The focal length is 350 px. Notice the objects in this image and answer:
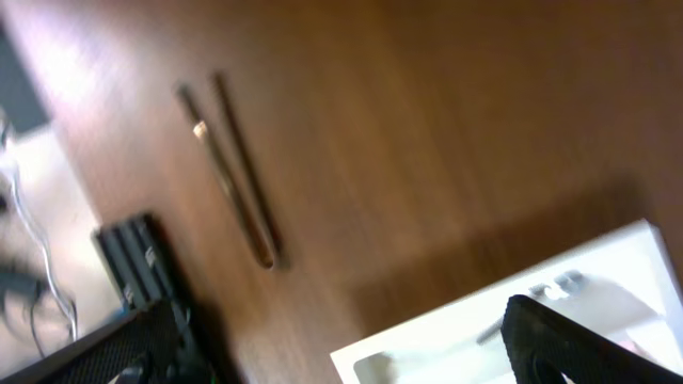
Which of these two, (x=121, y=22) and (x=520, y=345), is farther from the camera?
(x=121, y=22)

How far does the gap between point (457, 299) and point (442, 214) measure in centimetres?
9.7

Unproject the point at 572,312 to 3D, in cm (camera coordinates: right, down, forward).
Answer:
(24.7, 12.8, 36.8)

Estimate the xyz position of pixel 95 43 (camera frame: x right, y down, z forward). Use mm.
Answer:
(-275, -166, 380)

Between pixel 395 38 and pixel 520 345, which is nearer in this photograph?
pixel 520 345

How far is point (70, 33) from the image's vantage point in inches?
14.99

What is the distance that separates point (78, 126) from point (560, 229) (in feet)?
1.811

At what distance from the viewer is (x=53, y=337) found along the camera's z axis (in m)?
0.979

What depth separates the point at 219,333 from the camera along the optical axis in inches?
15.66

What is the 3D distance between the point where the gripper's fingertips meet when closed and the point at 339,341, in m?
0.329

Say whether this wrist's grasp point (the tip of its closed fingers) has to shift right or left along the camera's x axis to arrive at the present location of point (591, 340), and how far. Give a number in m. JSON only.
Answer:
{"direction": "right", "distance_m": 0.049}

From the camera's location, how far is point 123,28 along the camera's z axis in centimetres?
37.8

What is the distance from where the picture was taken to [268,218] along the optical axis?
0.387 meters

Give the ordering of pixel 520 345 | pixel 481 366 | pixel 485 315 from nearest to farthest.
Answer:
1. pixel 520 345
2. pixel 481 366
3. pixel 485 315

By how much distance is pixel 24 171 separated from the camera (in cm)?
93.7

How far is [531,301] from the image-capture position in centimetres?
8.6

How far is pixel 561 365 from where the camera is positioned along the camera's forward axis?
0.072 meters

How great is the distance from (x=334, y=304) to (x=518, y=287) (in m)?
0.192

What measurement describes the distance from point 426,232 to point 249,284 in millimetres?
208

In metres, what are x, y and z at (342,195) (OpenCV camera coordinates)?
(-0.001, 0.003, 0.383)

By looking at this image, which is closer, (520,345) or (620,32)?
(520,345)

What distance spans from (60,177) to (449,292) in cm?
105.7

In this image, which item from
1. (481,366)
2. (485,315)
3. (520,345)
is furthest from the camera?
(485,315)

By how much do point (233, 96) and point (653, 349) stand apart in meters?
0.519

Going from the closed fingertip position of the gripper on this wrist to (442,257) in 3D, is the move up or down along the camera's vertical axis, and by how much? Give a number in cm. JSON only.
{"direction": "down", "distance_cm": 3.8}

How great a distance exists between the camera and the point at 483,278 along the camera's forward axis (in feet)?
1.265

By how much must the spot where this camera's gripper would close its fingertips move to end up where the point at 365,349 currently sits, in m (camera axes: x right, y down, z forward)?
(0.023, 0.121, 0.246)
